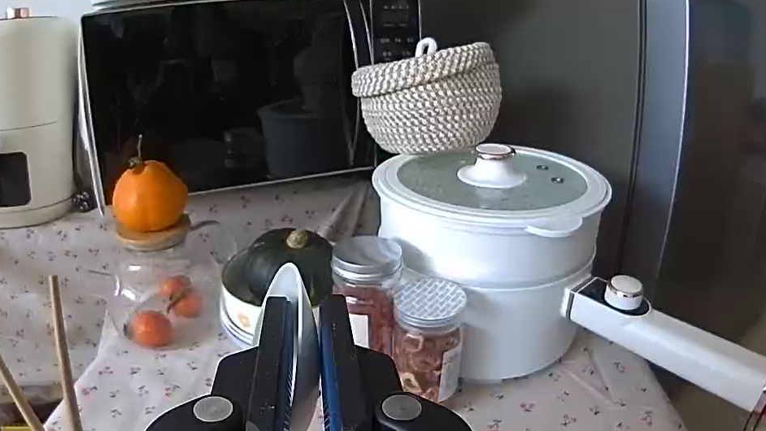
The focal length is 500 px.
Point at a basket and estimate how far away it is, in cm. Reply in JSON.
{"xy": [433, 101], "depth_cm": 48.8}
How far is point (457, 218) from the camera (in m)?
0.379
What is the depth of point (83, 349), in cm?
64.9
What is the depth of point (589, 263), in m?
0.407
